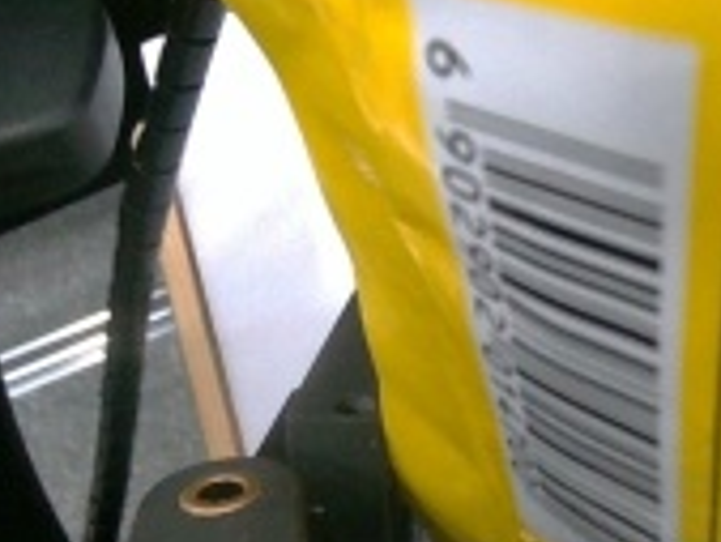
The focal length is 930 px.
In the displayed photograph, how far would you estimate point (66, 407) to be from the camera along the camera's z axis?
1169mm

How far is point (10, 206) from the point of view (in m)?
0.227

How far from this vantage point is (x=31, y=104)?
22.5 cm

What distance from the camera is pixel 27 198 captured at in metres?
0.225

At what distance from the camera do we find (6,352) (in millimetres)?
1266

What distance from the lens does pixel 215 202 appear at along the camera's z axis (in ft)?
0.959
